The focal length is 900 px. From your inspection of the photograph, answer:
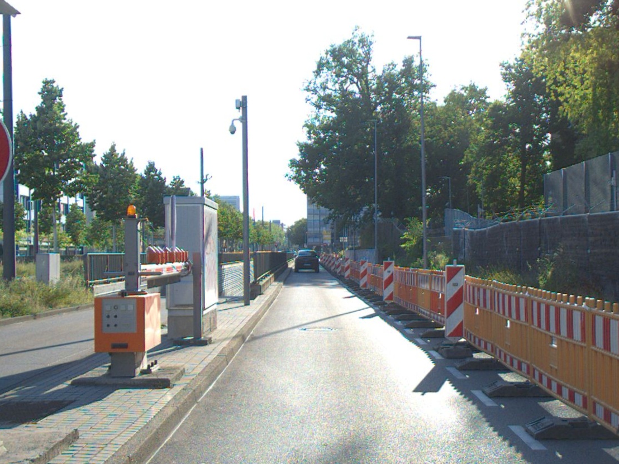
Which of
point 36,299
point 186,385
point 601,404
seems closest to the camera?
point 601,404

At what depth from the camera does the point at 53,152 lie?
99.9ft

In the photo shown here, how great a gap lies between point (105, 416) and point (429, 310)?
11732mm

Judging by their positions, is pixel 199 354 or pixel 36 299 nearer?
pixel 199 354

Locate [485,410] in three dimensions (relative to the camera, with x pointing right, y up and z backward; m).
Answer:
(1.76, -1.69, -8.88)

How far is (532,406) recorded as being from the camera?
9045 millimetres

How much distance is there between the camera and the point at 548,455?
23.0ft

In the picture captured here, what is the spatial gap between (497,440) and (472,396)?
238cm

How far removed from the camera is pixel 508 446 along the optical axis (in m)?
7.29

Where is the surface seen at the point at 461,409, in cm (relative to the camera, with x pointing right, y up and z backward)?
(153, -170, -899)

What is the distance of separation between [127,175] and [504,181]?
36.1 meters

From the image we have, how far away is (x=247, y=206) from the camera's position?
24.0 m

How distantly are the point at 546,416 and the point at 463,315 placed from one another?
4804 millimetres

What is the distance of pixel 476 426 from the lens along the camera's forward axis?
26.4ft

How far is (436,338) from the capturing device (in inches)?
633

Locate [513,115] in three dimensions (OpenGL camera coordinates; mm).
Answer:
(15217, 8274, -66935)

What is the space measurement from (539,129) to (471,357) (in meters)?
57.9

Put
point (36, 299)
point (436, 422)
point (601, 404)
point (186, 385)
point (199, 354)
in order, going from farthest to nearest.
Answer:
point (36, 299)
point (199, 354)
point (186, 385)
point (436, 422)
point (601, 404)

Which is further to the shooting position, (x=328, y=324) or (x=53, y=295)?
(x=53, y=295)

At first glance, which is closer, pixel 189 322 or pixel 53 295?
pixel 189 322

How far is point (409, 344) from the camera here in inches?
594

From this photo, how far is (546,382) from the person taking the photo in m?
9.15

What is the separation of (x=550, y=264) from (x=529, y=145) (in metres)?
44.3
